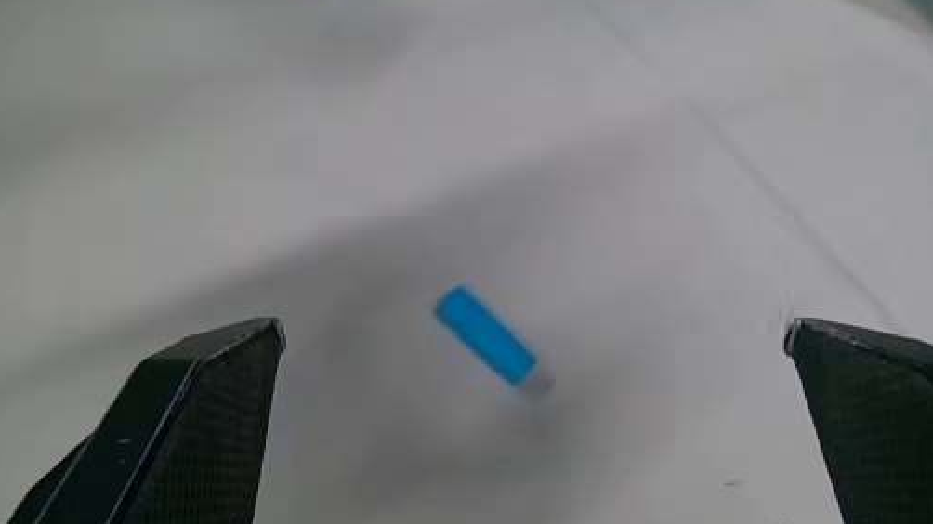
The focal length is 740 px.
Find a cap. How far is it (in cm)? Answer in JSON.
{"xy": [487, 335], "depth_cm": 22.2}
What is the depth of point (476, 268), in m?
0.247
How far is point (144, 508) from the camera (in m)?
0.062
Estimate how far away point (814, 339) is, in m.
0.097
